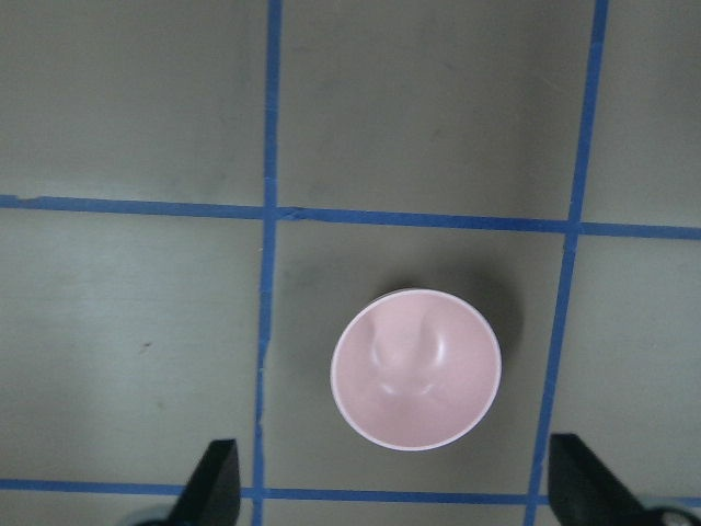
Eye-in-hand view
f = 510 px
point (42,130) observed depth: 37 cm
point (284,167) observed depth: 38 cm
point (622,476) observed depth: 44 cm
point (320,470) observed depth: 43 cm
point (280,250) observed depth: 39 cm
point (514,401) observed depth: 42 cm
